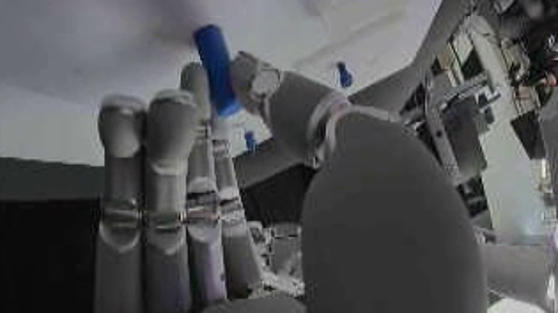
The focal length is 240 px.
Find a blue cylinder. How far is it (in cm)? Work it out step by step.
Pixel: (211, 43)
Edge pixels: (206, 27), (231, 114)
Size in the image = sqrt((231 - 206)^2 + (114 - 27)^2) = 91 px
Physical size: about 4.3 cm
Distance = focal length * physical size / size in the image = 240 * 4.3 / 91 = 11.3 cm
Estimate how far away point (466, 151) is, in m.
1.093
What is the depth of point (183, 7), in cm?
11.3
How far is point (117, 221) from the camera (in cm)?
7.5
